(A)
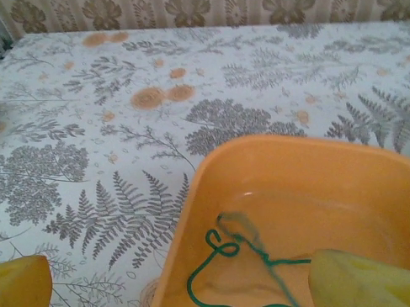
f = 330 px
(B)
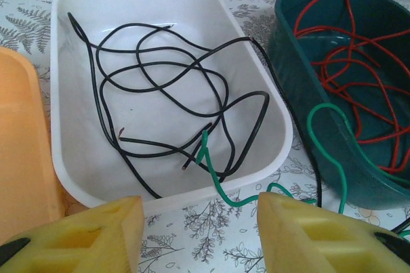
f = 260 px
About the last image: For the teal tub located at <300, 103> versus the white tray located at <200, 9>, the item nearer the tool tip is the teal tub.
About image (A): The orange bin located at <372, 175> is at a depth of 23.5 centimetres.
